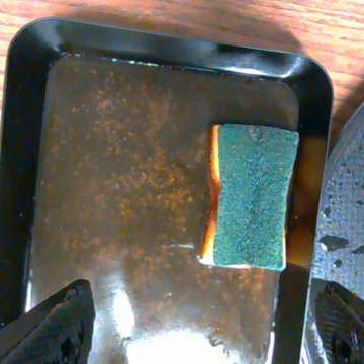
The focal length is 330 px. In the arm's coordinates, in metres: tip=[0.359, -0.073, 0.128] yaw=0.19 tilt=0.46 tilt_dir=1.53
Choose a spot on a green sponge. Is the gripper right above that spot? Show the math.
Green sponge: at (253, 195)
Spot straight below the gripper: (183, 229)
Error right in the image ~ 0.041 m
Error up in the image ~ 0.025 m
Image right, in the arm's axes = (cos(yaw), sin(yaw)) = (cos(0.19), sin(0.19)) = (0.982, 0.189)
Image up, in the arm's axes = (-sin(yaw), cos(yaw)) = (-0.189, 0.982)
Move = error right * image right + error up * image up = 0.041 * (0.982, 0.189) + 0.025 * (-0.189, 0.982) = (0.036, 0.032) m
New position = tip + move = (0.359, -0.073) + (0.036, 0.032) = (0.395, -0.041) m
Distance to move = sqrt(0.036**2 + 0.032**2) = 0.048 m
Lined up (within 0.02 m)? 0.048 >= 0.02, so no
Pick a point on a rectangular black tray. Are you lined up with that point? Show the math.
Rectangular black tray: at (16, 182)
Spot straight below the gripper: (183, 229)
Error right in the image ~ -0.101 m
Error up in the image ~ 0.032 m
Image right, in the arm's axes = (cos(yaw), sin(yaw)) = (cos(0.19), sin(0.19)) = (0.982, 0.189)
Image up, in the arm's axes = (-sin(yaw), cos(yaw)) = (-0.189, 0.982)
Move = error right * image right + error up * image up = -0.101 * (0.982, 0.189) + 0.032 * (-0.189, 0.982) = (-0.105, 0.012) m
New position = tip + move = (0.359, -0.073) + (-0.105, 0.012) = (0.254, -0.061) m
Distance to move = sqrt((-0.105)**2 + 0.012**2) = 0.106 m
Lined up (within 0.02 m)? 0.106 >= 0.02, so no
